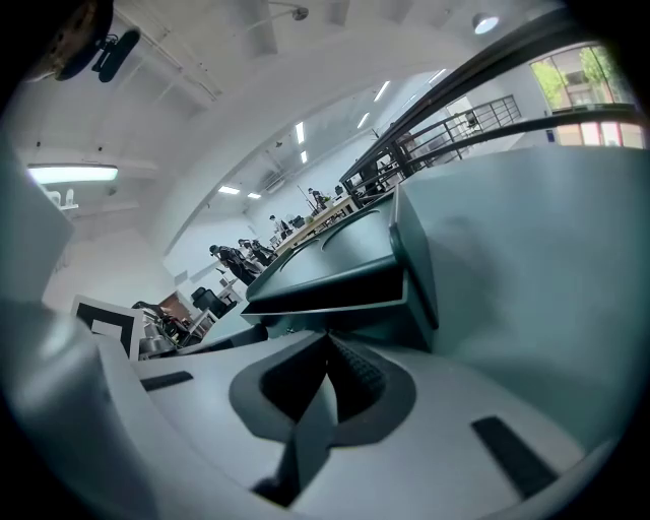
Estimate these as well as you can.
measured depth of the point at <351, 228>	18 cm
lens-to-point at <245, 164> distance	202 cm
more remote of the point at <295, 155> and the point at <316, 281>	The point at <295, 155>
